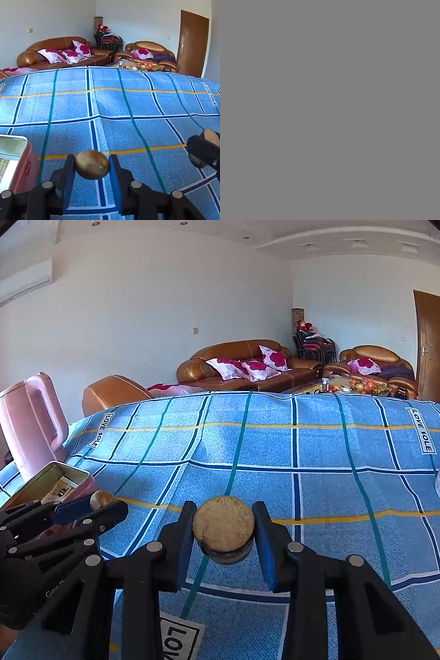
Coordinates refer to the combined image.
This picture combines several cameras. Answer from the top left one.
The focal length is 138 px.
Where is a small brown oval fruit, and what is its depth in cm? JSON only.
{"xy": [92, 168], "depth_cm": 10.4}
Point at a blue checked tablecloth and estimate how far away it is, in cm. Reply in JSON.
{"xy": [118, 109], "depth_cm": 26.2}
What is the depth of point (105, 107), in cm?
26.8
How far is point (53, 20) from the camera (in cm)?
226.7
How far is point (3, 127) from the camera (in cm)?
23.4
